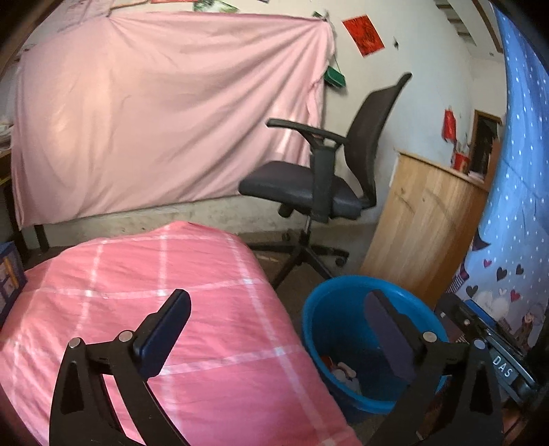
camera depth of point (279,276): 0.863 m
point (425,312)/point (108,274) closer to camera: point (108,274)
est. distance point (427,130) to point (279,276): 2.118 m
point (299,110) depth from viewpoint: 1.039 m
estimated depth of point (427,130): 1.581 m
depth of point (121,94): 0.648 m
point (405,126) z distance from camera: 1.443 m
